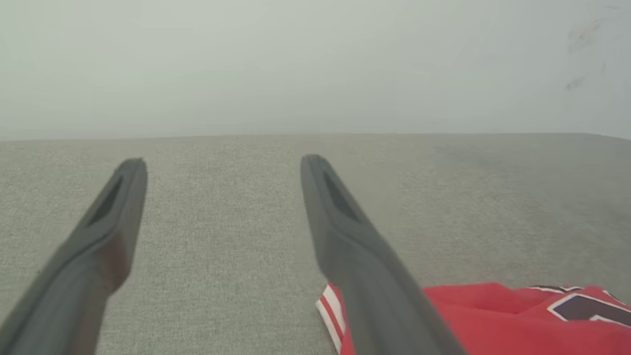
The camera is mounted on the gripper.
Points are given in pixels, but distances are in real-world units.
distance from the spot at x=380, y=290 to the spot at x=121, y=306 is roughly 243 mm
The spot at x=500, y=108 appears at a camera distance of 824 mm.
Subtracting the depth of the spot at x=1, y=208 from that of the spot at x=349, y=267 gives -237 mm.
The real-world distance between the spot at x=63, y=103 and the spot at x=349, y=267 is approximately 669 mm.
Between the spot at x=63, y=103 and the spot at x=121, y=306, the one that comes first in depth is the spot at x=121, y=306.
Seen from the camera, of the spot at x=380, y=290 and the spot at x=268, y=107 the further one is the spot at x=268, y=107.
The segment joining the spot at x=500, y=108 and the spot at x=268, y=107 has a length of 463 mm.
